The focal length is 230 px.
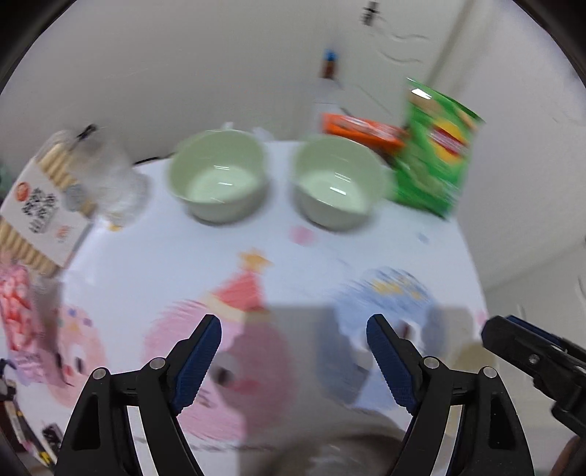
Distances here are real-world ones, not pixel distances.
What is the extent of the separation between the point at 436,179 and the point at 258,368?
0.315 m

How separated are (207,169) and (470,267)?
0.418 meters

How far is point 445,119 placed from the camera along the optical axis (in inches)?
8.31

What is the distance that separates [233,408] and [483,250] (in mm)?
1198

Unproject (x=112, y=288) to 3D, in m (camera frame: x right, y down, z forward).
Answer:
(-0.222, 0.038, 0.207)

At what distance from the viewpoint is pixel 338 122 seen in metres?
0.274

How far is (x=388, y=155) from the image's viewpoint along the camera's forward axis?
300 millimetres

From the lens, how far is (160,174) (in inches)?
10.79

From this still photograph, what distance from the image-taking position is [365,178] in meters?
0.269

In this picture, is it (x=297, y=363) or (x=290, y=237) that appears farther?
(x=290, y=237)

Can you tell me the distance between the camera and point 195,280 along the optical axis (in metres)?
0.227

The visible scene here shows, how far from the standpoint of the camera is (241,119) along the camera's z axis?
2.627 ft

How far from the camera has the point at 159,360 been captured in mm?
69

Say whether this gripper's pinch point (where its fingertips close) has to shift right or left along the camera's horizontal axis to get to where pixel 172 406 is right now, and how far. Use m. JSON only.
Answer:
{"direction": "left", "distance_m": 0.040}

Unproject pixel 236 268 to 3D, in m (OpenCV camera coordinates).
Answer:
(-0.063, 0.012, 0.237)

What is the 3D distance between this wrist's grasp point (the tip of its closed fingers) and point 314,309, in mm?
105

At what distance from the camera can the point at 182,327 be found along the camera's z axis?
0.677ft

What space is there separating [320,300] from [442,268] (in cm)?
18.7

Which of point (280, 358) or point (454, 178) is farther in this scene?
point (454, 178)

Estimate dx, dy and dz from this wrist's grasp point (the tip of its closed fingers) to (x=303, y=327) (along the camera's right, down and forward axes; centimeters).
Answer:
(0.9, 3.7, 9.2)

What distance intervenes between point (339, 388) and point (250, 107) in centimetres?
95.3

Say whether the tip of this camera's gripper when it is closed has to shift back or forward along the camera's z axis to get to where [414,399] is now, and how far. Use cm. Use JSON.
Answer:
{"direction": "back", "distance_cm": 7.3}

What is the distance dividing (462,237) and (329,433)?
0.346 meters

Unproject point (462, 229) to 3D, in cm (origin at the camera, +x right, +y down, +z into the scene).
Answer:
(88.7, -14.9, 94.9)

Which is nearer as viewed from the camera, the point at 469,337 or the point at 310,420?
the point at 310,420
